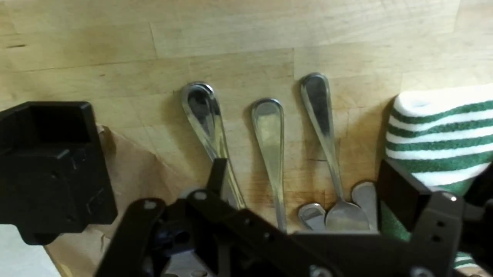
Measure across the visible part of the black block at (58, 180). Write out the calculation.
True size ≈ 9.0 cm
Endpoints: (58, 101), (58, 235)
Size in the image = 235 - 101 = 134 px
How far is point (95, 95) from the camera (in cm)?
19.8
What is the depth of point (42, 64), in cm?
18.9
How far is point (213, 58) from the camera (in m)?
0.188
